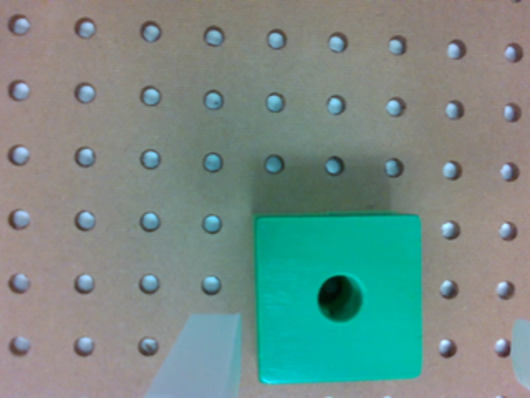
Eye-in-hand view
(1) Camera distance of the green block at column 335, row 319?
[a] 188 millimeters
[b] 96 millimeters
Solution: a
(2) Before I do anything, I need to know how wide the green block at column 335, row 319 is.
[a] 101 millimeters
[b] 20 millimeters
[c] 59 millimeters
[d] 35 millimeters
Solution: c
